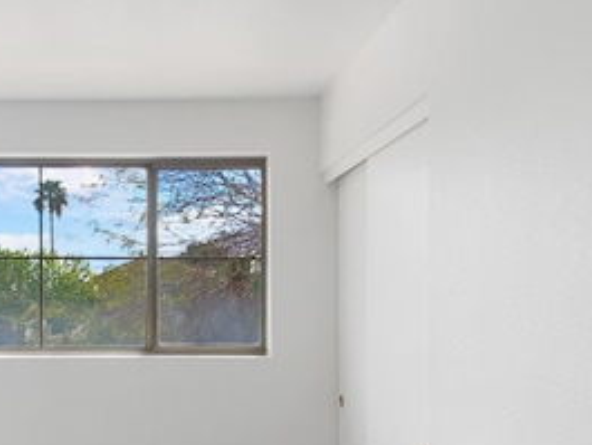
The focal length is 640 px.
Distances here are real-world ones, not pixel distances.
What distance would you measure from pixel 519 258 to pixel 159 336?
208 cm

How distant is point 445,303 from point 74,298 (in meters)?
1.98

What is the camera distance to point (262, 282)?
3417mm

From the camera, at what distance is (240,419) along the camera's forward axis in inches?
125

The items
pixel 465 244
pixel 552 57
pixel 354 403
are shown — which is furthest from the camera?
pixel 354 403

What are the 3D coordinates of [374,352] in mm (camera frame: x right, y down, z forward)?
(306, 555, 2772)

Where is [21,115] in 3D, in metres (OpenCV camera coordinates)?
(-1.42, -0.56, 3.16)

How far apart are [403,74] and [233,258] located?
1400mm

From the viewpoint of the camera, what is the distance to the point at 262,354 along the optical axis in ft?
10.9

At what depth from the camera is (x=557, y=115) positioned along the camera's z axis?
1.56 metres

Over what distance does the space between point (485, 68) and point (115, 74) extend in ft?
5.48

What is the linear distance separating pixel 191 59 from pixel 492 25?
1.34 m

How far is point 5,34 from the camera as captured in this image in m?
2.37

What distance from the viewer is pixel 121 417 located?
305 cm

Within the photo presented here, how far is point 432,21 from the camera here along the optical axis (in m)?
2.21

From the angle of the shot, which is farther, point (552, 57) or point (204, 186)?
point (204, 186)

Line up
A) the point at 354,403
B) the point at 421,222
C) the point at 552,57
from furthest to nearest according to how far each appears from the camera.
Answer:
the point at 354,403 > the point at 421,222 > the point at 552,57

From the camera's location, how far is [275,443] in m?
3.19

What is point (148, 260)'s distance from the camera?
10.9 feet

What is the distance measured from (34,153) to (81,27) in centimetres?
102

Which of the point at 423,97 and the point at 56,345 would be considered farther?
the point at 56,345

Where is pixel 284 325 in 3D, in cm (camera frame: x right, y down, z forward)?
(-7, 53, 328)
